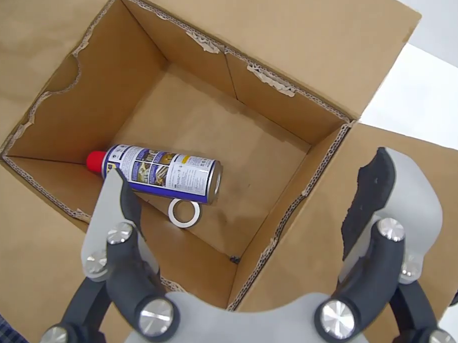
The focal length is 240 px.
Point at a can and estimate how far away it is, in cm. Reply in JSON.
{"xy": [175, 175], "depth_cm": 32.5}
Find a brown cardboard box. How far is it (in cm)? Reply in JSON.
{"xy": [232, 47], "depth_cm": 24.4}
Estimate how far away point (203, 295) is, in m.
0.239
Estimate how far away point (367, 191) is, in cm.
9.4
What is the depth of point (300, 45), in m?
0.232
